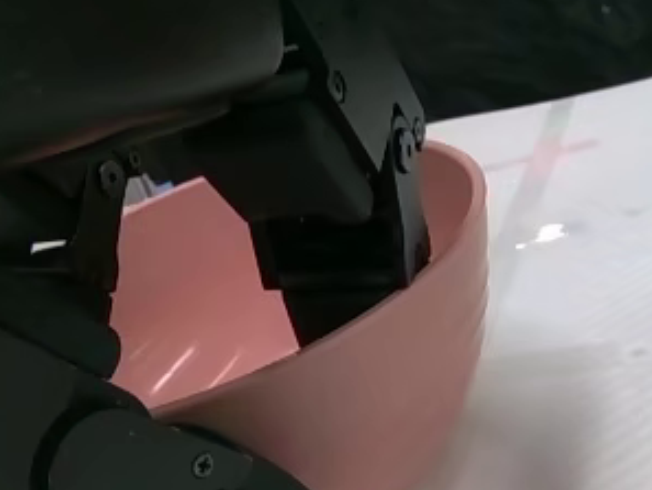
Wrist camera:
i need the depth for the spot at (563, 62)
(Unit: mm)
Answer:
Depth: 683mm.
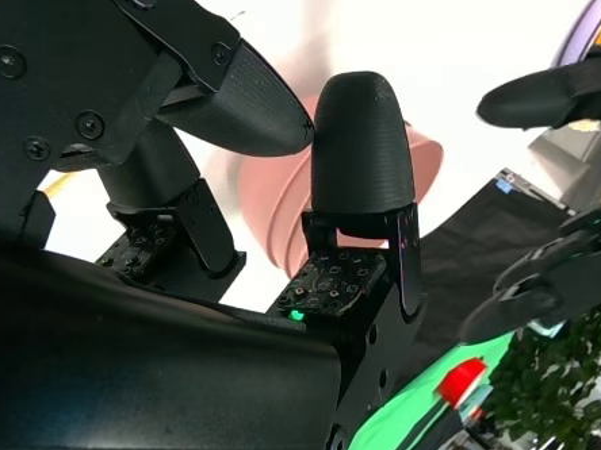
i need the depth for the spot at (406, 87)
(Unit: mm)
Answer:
Depth: 450mm.
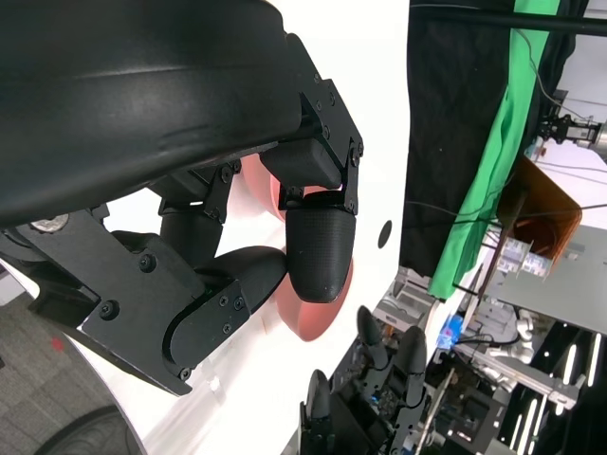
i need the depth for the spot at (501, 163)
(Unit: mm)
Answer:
Depth: 878mm.
